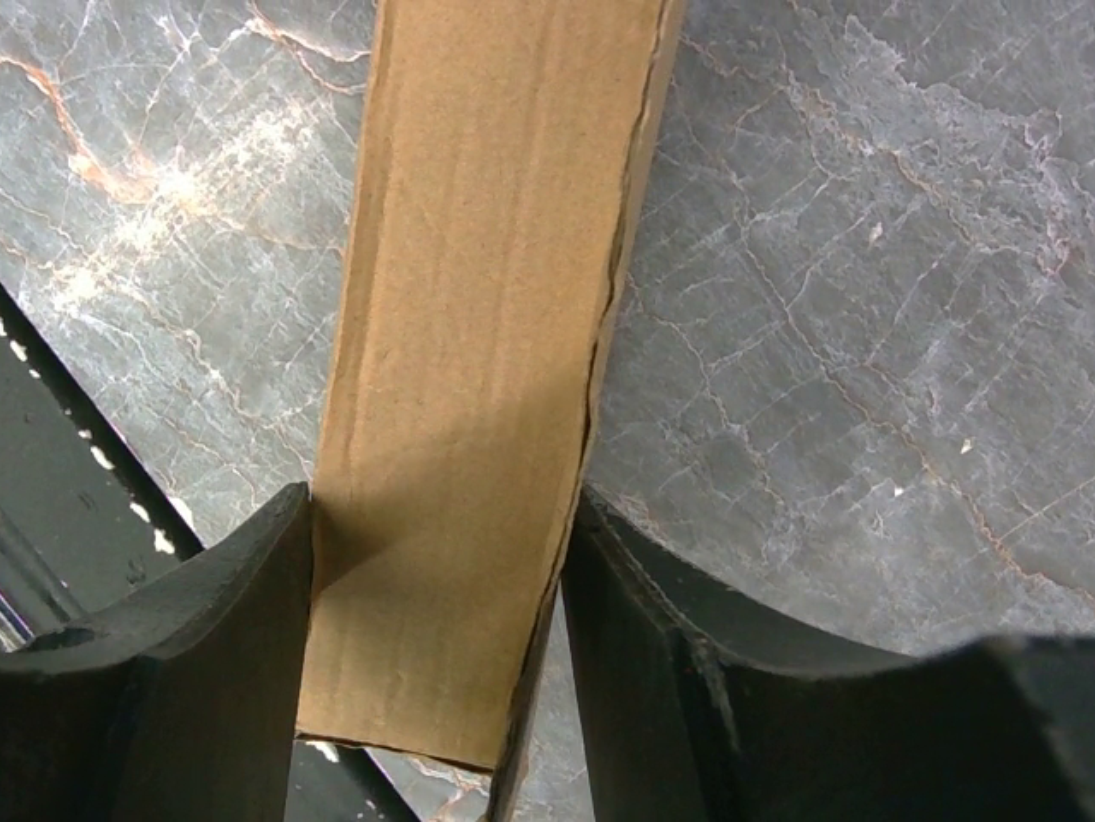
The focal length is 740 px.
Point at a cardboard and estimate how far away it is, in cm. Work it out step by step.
Location: (517, 84)
Edges: (337, 336), (595, 388)
Span in pixels = sqrt((595 - 337)**2 + (388 - 336)**2) = 263 px
Actual span ~ 4.7 cm
Distance from the camera = focal length * actual span / span in pixels = 740 * 4.7 / 263 = 13.2 cm
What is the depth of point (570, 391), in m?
0.130
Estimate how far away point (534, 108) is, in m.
0.122
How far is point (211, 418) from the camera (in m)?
0.231
